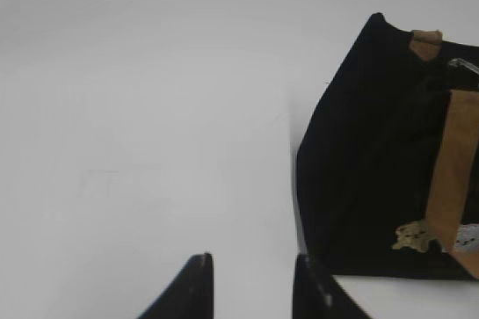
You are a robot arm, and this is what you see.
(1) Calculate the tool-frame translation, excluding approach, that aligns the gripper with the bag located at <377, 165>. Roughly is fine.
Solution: 10 cm to the right, 4 cm down.
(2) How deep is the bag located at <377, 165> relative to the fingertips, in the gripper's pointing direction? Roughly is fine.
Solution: Around 21 cm.
